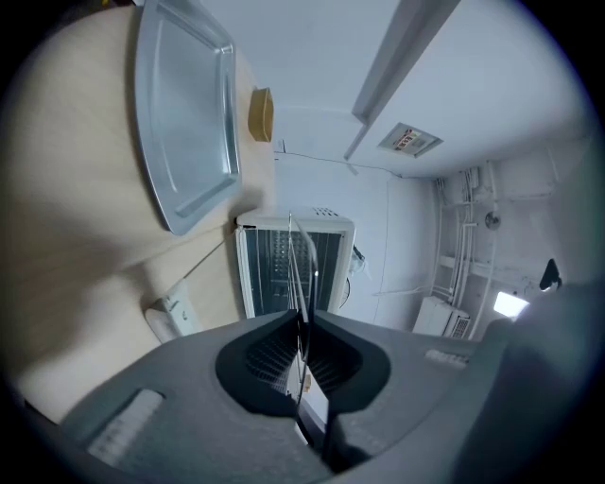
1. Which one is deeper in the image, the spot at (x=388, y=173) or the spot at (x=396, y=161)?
The spot at (x=388, y=173)
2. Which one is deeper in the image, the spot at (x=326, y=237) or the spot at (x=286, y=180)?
The spot at (x=286, y=180)
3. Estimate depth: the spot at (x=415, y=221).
Approximately 1.79 m
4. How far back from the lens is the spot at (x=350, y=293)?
Approximately 1.87 m
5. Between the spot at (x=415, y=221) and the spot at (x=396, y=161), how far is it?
Approximately 0.95 m
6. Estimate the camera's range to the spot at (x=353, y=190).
Approximately 1.74 m
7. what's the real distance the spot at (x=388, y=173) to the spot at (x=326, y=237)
Approximately 2.05 m
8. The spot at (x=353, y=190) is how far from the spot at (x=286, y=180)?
Approximately 0.86 m
